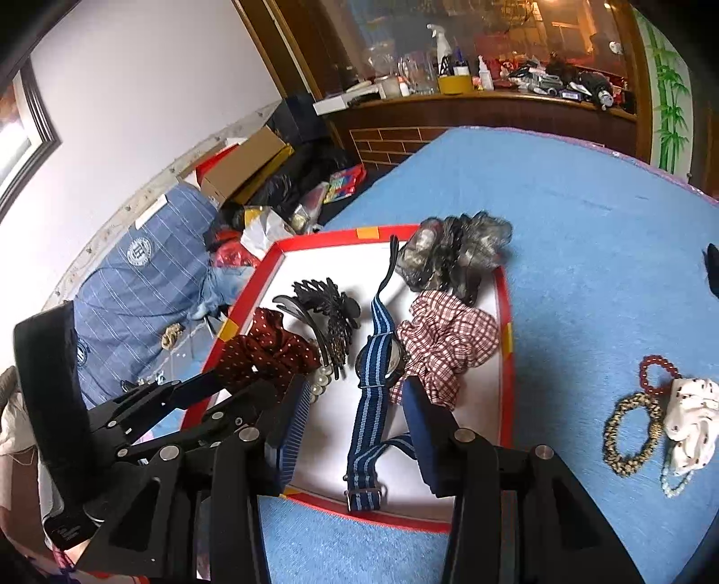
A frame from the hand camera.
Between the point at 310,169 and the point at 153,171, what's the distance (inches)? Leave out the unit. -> 33.1
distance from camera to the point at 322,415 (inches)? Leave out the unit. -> 7.9
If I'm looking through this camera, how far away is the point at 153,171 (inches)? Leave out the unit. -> 38.4
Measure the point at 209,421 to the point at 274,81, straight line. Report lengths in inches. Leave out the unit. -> 60.8
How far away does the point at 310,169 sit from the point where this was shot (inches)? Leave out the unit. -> 39.6
